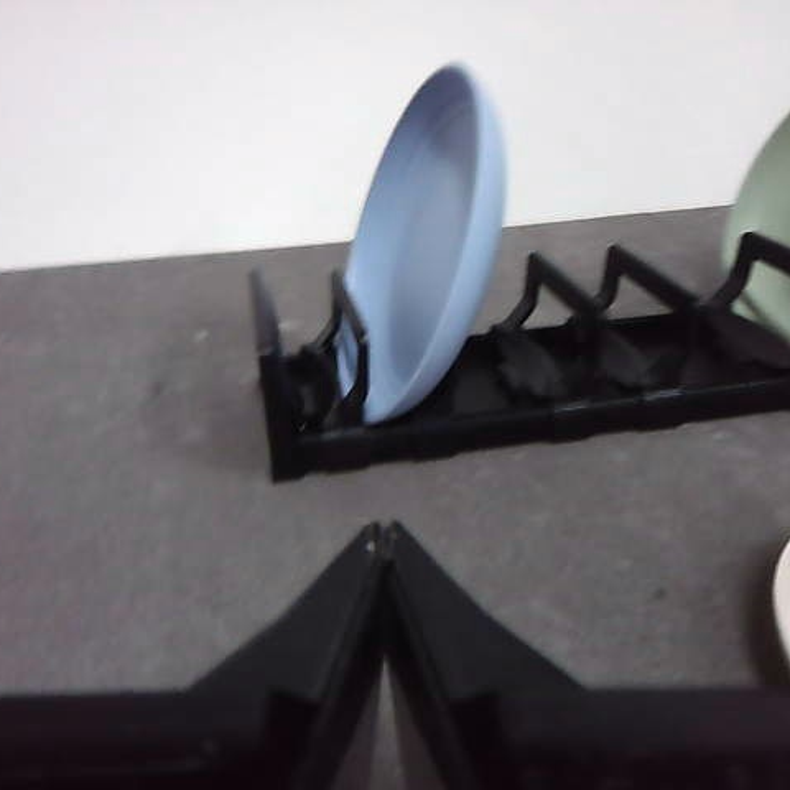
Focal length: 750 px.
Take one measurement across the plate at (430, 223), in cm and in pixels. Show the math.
Real size: about 17.5 cm
Edge pixels: (371, 421), (475, 85)
Size in the image = sqrt((475 - 371)^2 + (421 - 85)^2) = 352 px
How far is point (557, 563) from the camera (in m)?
0.341
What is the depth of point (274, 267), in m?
0.692
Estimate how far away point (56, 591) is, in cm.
33.2
